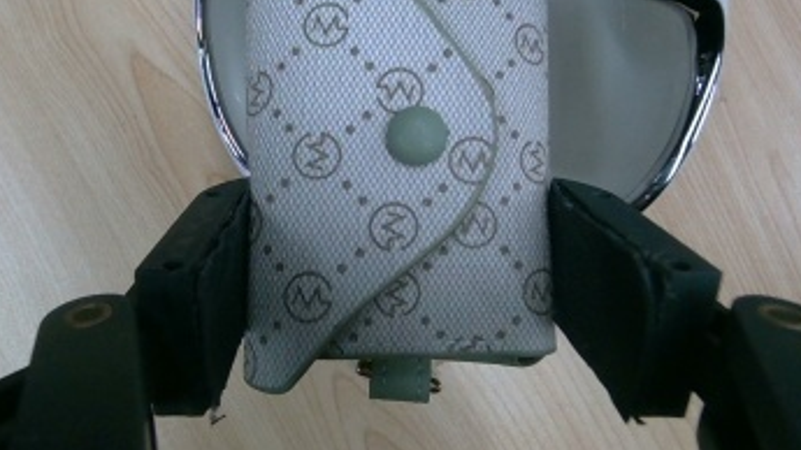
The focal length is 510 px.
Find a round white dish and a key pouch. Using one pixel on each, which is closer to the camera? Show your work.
Round white dish: pixel (634, 77), depth ~ 12.7 cm
Key pouch: pixel (395, 147), depth ~ 7.7 cm
Comparison: 7.7 < 12.7
Closer to the camera: key pouch
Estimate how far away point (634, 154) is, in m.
0.121
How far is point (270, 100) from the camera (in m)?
0.079
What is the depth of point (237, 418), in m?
0.205
